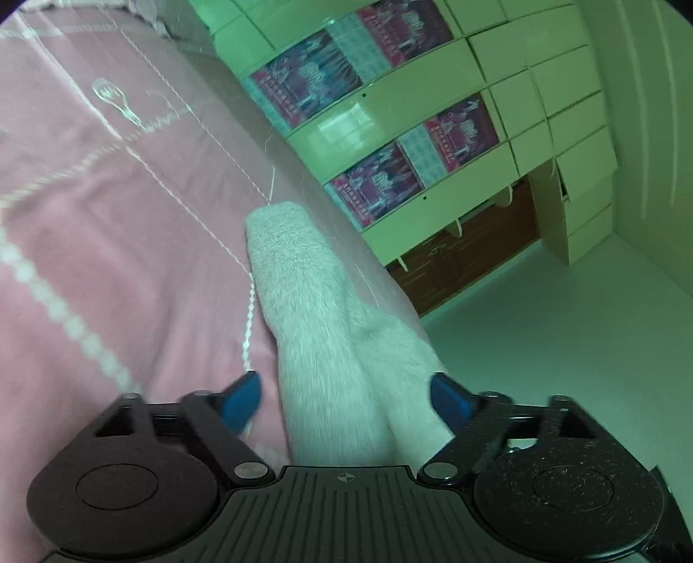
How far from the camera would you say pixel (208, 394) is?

The depth is 9.7 cm.

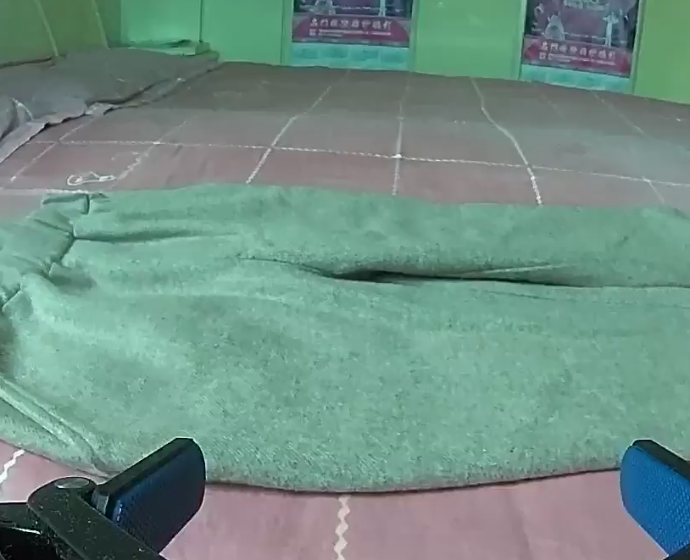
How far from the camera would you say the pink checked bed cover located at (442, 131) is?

The depth is 85.6 cm.

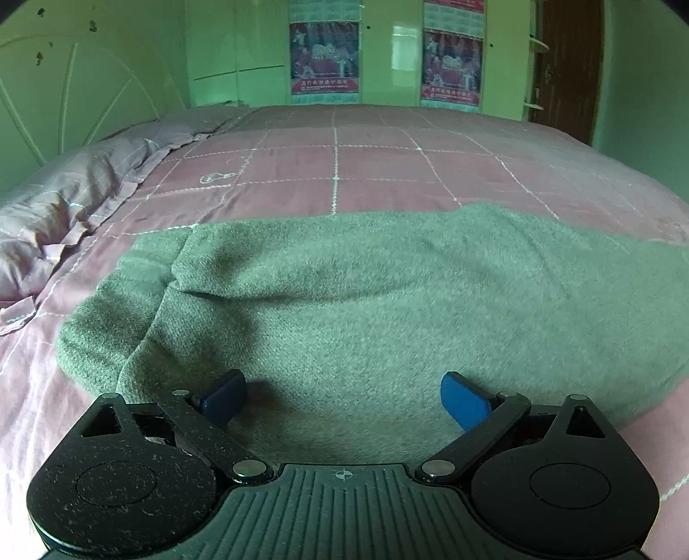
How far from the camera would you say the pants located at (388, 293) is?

The depth is 20.6 cm.

